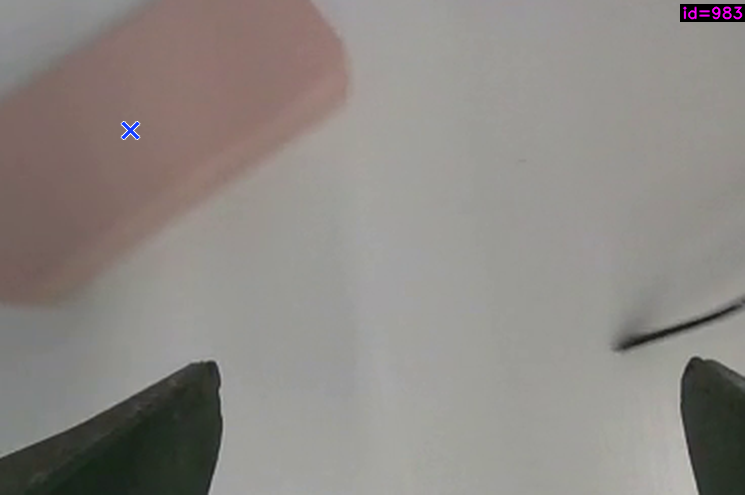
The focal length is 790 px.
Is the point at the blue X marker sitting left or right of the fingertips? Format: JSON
{"result": "left"}

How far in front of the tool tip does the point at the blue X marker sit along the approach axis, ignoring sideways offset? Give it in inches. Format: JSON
{"result_in": 5.9}

